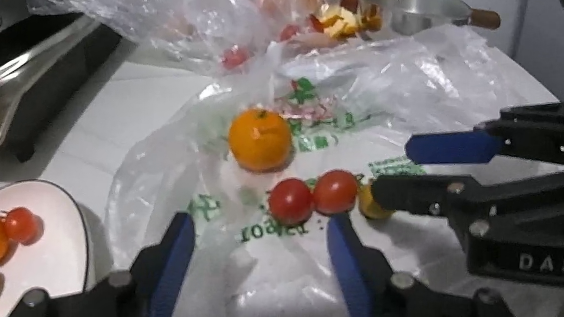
Prompt: Jaw opening for the tomato located at [289, 199]? [mm]
Response: Approximately 27 millimetres

Prompt: How far apart, point to point, are the steel pot located at [414, 7] and the white plate located at [55, 264]? [mm]
Response: Approximately 440 millimetres

Prompt: Who is nearer to the camera, the steel pot located at [414, 7] or the white plate?
Response: The white plate

Prompt: If I'm looking through this camera, how far away is the tomato located at [289, 199]? [mm]
Response: Approximately 176 millimetres

